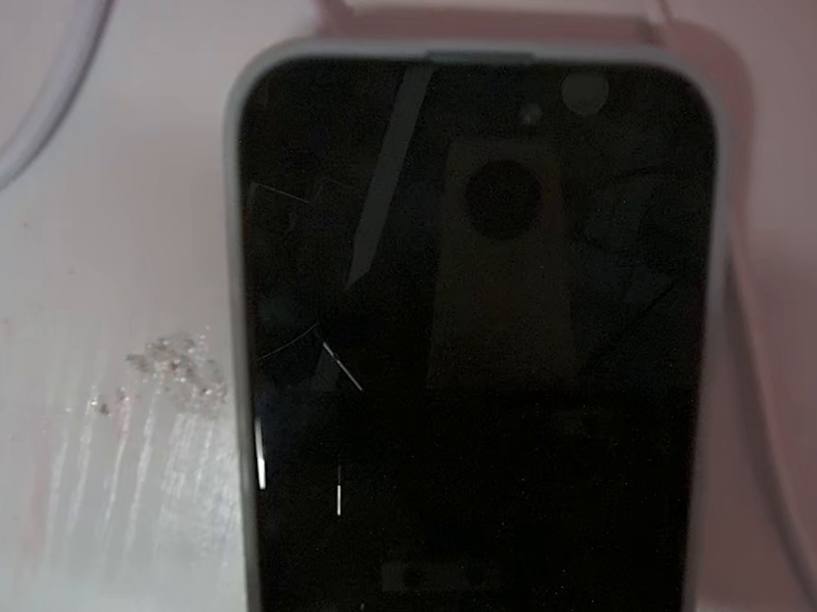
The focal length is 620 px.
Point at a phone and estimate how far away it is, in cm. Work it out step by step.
Location: (474, 210)
Opposite edges: (246, 466), (694, 464)
Size in pixels = √((694 - 246)² + (466 - 464)²) = 448 px
True size ≈ 7.3 cm
Depth = focal length × true size / size in pixels = 620 × 7.3 / 448 = 10.1 cm
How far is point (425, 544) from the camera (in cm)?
10.3
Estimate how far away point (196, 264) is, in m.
0.109
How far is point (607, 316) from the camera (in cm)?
9.9
